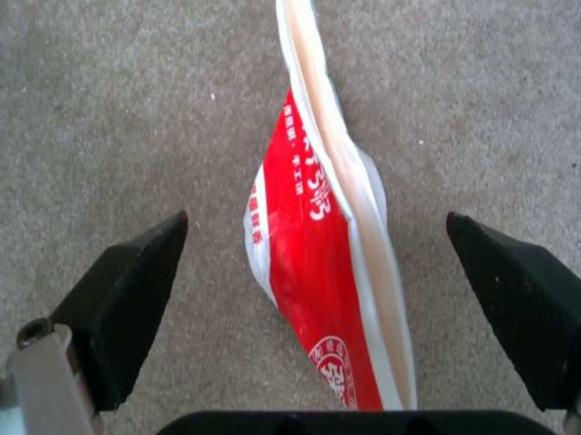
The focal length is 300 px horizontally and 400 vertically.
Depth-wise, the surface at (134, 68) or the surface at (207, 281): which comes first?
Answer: It looks like the surface at (207, 281) is nearer.
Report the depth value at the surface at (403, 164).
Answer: I'd say 0.207 m.
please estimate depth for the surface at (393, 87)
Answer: 0.218 m from the camera.
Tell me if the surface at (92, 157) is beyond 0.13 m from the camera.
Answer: Yep.
